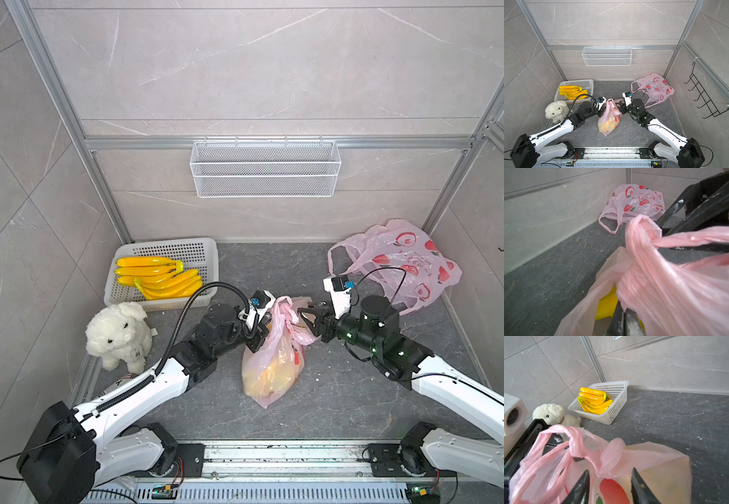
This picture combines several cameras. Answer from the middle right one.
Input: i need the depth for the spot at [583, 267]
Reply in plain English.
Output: The camera sees the spot at [583, 267] at a depth of 38.5 cm.
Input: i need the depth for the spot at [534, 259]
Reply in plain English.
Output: The camera sees the spot at [534, 259] at a depth of 44.7 cm.
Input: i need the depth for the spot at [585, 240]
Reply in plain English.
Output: The camera sees the spot at [585, 240] at a depth of 49.2 cm.
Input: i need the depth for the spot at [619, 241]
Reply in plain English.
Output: The camera sees the spot at [619, 241] at a depth of 45.9 cm.
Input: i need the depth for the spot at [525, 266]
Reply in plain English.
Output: The camera sees the spot at [525, 266] at a depth of 42.4 cm.
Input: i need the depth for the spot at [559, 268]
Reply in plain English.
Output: The camera sees the spot at [559, 268] at a depth of 39.7 cm.
